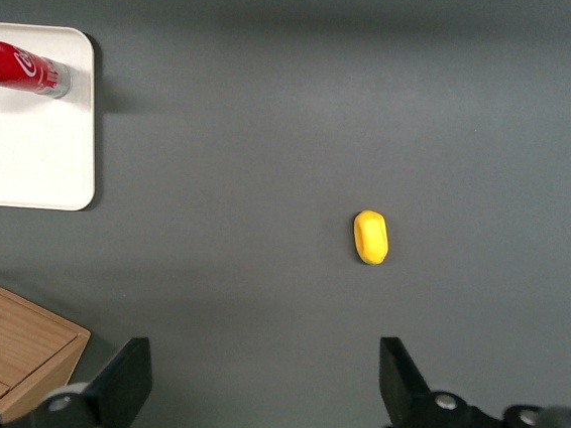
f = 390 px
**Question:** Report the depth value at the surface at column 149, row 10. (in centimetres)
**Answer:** 55.8

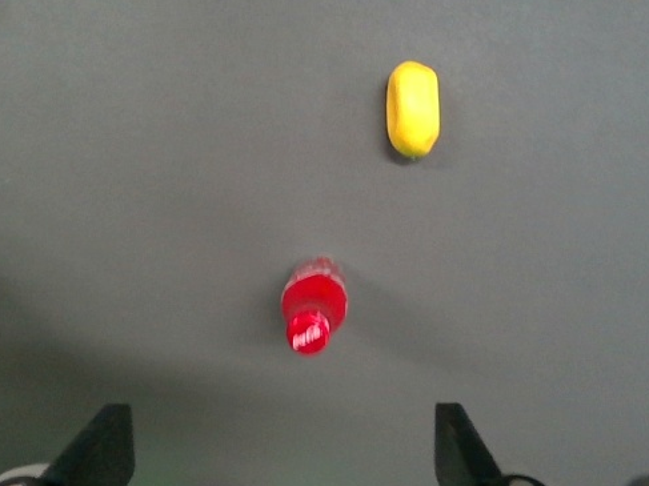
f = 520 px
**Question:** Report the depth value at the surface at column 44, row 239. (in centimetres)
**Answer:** 50.8

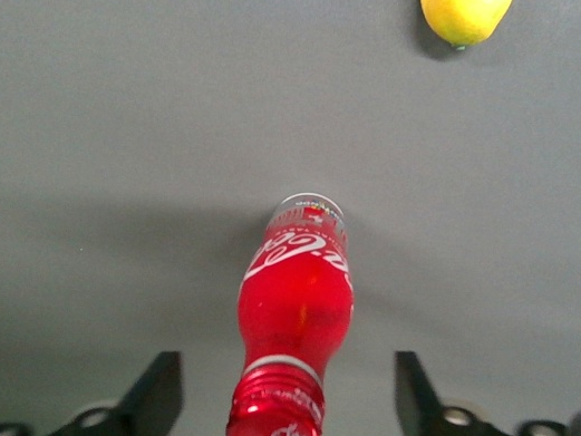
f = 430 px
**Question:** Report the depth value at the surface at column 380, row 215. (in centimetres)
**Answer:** 29.1

